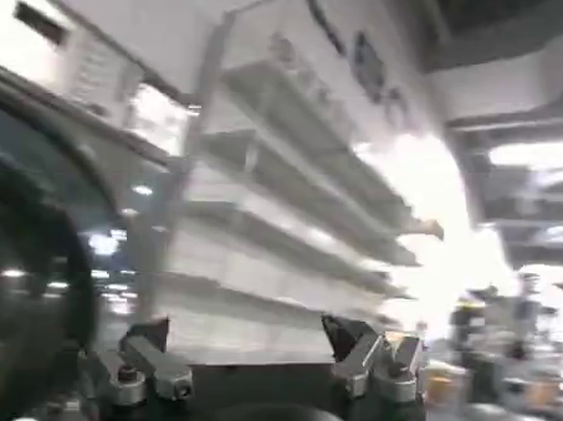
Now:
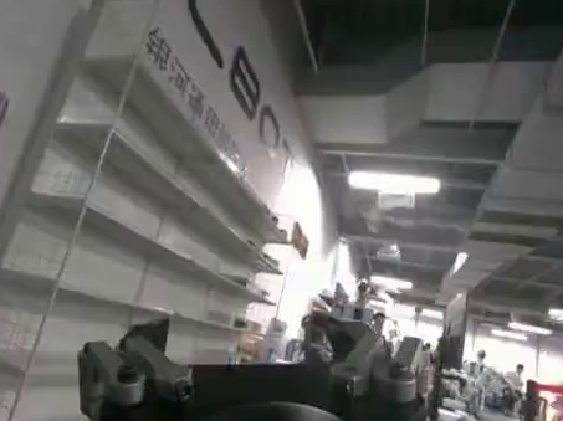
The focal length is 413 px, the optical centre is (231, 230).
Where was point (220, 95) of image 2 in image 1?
[344, 84]
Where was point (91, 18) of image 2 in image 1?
[224, 32]
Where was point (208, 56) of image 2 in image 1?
[329, 47]
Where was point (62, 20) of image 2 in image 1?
[200, 39]
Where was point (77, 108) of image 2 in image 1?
[219, 119]
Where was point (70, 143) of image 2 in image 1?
[215, 151]
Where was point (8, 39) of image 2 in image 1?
[158, 65]
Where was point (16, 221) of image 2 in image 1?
[177, 228]
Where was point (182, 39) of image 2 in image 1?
[304, 35]
